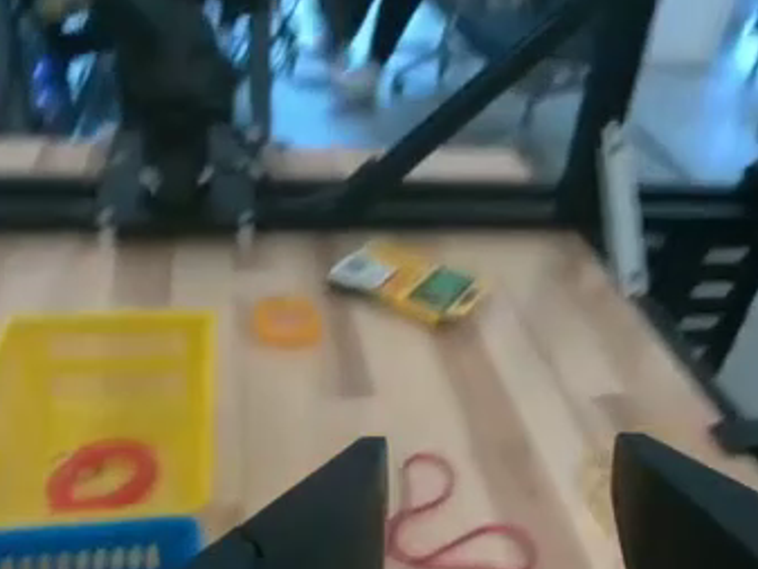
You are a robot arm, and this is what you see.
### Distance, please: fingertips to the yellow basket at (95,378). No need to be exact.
39 centimeters

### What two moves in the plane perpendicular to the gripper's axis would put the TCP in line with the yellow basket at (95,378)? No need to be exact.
22 centimeters to the left and 11 centimeters down

